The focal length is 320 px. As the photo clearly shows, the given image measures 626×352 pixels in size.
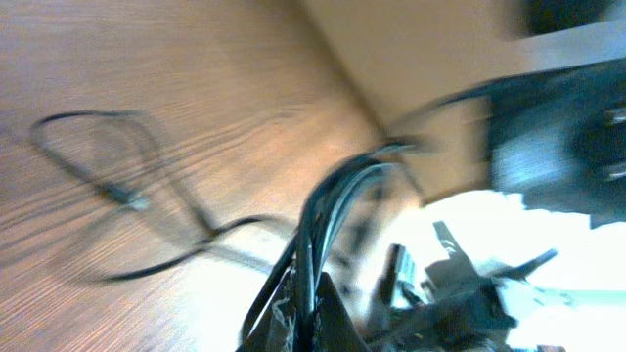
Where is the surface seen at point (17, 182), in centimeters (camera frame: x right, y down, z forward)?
(-20.5, 0.4, 21.7)

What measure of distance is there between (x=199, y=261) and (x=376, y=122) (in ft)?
2.241

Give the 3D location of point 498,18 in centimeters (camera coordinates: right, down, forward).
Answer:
(40.7, -35.0, 69.3)

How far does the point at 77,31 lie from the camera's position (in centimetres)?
30.3

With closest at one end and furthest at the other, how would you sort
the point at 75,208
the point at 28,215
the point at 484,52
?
the point at 28,215
the point at 75,208
the point at 484,52

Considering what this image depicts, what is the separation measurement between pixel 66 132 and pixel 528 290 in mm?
499

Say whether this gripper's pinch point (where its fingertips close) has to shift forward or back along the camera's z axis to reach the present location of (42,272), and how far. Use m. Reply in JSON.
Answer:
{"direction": "forward", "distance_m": 0.111}

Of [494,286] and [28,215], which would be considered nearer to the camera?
[28,215]

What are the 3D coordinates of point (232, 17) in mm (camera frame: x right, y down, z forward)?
(-139, -272, 538)

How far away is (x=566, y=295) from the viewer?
14.07 inches

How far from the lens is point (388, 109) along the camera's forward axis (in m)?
0.869

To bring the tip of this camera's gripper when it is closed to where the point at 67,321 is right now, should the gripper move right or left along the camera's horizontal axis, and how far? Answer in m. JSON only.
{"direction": "left", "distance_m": 0.160}

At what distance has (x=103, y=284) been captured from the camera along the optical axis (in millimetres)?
229

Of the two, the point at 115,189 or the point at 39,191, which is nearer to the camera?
the point at 39,191

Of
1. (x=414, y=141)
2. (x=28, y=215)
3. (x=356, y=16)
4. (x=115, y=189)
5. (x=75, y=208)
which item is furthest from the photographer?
(x=414, y=141)

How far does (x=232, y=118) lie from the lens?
0.422 m

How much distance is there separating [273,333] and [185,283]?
247 millimetres

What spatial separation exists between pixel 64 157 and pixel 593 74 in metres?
0.330

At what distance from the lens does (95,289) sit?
22.4cm

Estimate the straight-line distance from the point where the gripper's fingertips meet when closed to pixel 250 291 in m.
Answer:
0.252

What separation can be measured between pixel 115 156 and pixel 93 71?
9.0 cm

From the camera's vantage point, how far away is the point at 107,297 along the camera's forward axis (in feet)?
0.745

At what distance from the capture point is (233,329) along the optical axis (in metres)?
0.291

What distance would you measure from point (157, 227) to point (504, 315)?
0.383 m

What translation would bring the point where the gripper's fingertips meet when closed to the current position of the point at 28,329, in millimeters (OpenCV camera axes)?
(-171, 58, 95)

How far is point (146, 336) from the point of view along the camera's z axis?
0.235 metres
